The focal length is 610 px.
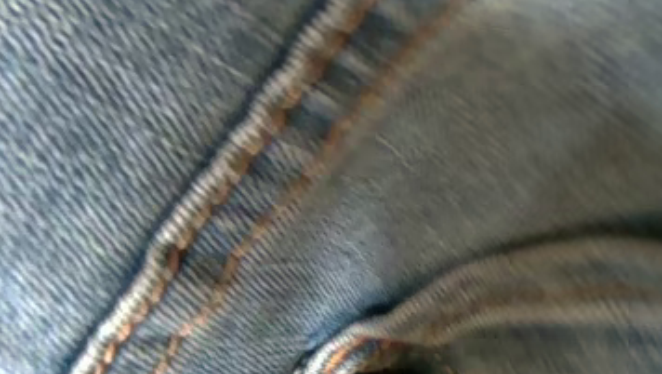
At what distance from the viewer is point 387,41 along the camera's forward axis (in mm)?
74

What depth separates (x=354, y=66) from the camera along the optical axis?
76 mm

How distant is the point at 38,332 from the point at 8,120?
33 mm

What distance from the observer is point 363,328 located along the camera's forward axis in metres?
0.093

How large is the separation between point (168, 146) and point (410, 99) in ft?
0.106

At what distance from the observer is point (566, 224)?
0.081 m

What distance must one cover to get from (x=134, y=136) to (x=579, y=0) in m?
0.059

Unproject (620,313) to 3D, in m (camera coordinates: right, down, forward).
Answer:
(0.043, 0.019, 0.085)

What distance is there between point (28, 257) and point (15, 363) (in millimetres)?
19

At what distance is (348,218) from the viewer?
0.085 metres

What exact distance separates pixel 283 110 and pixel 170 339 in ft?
0.136

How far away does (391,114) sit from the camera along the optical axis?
0.257 feet

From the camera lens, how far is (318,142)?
8.0cm

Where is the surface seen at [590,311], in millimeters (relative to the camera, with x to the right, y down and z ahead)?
(38, 18, 86)

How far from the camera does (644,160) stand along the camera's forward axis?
0.248 ft

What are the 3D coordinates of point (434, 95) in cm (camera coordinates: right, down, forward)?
(1.3, -1.2, 7.7)

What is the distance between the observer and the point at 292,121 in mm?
79

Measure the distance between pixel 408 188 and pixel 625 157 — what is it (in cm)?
2.9
